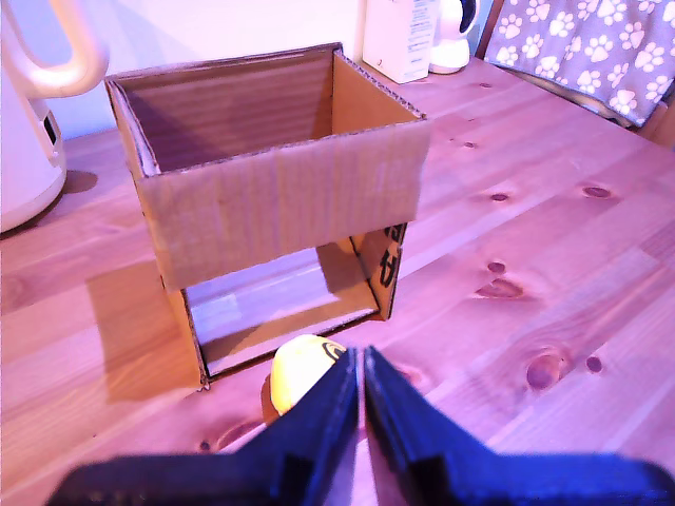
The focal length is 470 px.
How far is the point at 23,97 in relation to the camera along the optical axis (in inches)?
15.15

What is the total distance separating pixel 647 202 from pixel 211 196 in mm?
474

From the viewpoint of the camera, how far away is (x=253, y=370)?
13.40 inches

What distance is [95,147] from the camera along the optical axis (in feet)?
1.752

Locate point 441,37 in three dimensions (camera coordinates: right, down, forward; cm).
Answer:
(14.2, -31.0, 67.3)

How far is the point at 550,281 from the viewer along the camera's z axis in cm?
41.5

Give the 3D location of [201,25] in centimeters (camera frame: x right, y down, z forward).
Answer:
(-16.0, -26.7, 55.2)

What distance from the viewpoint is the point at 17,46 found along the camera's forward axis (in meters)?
0.368

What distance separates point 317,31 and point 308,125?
363mm

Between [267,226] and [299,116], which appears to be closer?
[267,226]

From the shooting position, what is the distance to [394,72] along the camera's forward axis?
2.224 ft

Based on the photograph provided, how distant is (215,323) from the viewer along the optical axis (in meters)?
0.337

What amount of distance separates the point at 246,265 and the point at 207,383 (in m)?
0.112

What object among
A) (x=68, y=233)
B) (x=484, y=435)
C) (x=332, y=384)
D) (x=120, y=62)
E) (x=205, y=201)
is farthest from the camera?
(x=120, y=62)

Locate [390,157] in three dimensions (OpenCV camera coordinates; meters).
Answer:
(0.027, -0.054, 0.257)

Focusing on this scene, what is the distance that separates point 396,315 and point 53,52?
0.412m

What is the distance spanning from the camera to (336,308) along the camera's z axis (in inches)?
14.37

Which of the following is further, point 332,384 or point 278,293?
point 278,293

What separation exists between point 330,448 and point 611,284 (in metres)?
0.412

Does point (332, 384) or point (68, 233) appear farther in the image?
point (68, 233)

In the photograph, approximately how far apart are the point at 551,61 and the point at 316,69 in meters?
0.514

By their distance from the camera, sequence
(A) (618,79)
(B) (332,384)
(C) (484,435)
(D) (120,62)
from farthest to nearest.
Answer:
(A) (618,79)
(D) (120,62)
(C) (484,435)
(B) (332,384)

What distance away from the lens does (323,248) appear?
374 millimetres
